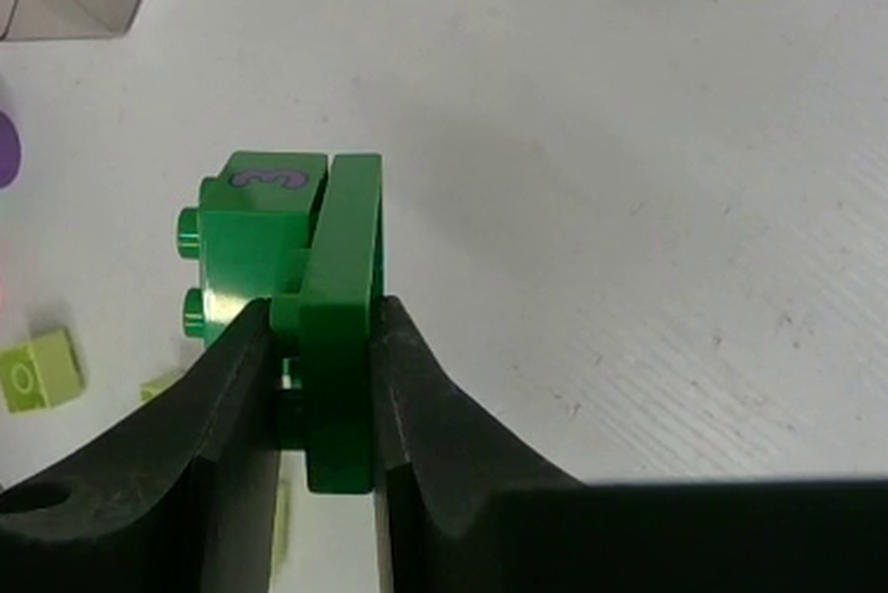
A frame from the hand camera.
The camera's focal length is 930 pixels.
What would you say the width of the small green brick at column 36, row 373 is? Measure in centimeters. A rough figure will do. From the image, the width of the small green brick at column 36, row 373 is estimated at 4 cm.
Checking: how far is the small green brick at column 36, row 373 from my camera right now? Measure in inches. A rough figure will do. From the viewpoint of this photo, the small green brick at column 36, row 373 is 16 in away.
